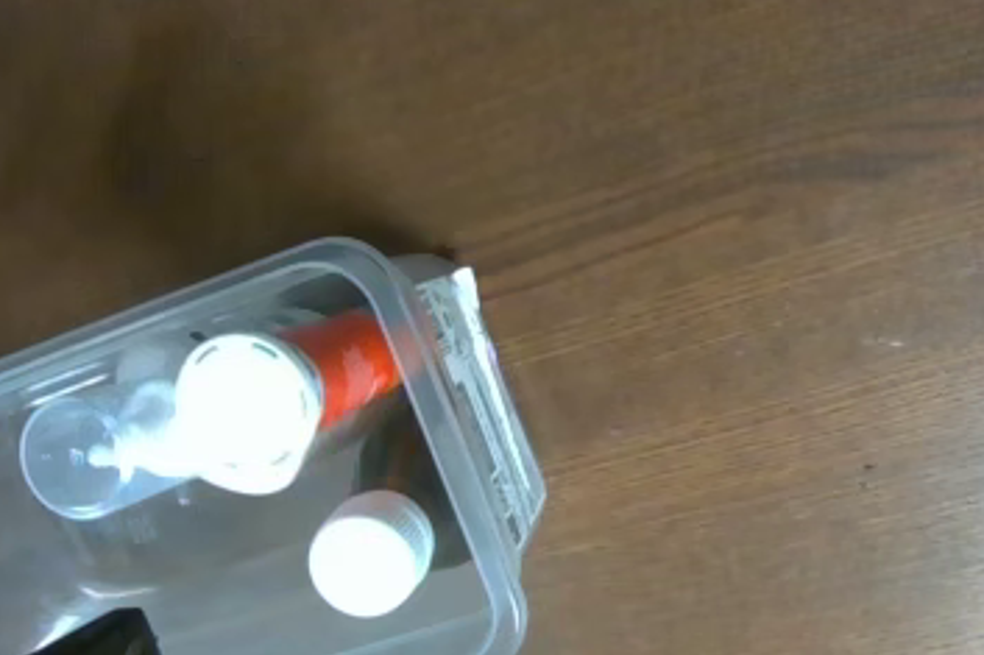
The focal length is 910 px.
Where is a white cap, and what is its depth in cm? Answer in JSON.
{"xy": [372, 550], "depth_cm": 24.1}
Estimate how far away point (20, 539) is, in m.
0.392
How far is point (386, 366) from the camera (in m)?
0.264
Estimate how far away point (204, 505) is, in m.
0.376
